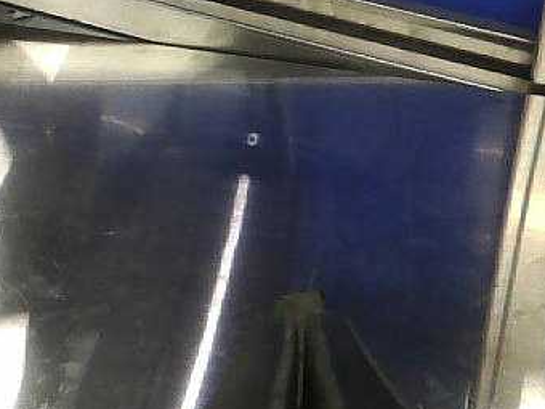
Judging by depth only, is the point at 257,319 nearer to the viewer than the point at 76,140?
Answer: yes
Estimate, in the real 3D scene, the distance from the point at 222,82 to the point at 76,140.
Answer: 13.9 cm
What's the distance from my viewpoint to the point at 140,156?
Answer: 58.5 cm
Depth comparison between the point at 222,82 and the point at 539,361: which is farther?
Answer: the point at 222,82
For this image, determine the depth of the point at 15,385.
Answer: 41.7 cm
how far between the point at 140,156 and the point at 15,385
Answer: 21.4 cm
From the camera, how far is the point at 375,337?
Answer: 44.1 cm
